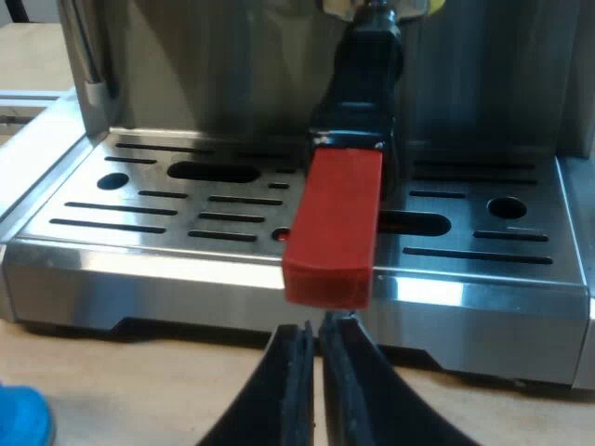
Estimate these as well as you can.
Point 178,184 has a depth from the camera of 32.9 cm.
A straight line from point 257,171 to point 212,104 would be 5.7 cm long.
The estimated depth of point 212,104 from the camera is 35.9 cm.
Measured from the camera, the closer of point 94,160 and point 526,38 is point 526,38.
Point 99,108 sits 37.0 cm from the camera.
The direct distance between point 526,38 and point 97,85 works out to 25.2 cm.
